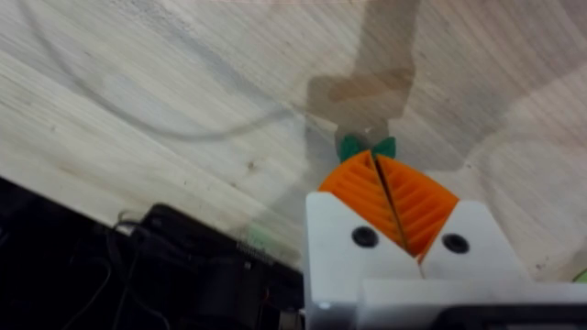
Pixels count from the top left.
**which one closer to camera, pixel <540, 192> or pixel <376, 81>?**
Pixel <376, 81>

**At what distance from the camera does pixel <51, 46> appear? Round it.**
20 centimeters

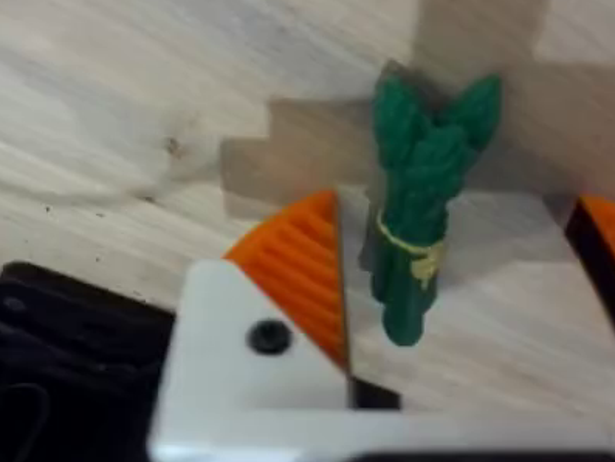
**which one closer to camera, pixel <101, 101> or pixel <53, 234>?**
Pixel <101, 101>

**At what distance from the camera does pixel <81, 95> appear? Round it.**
17 centimeters

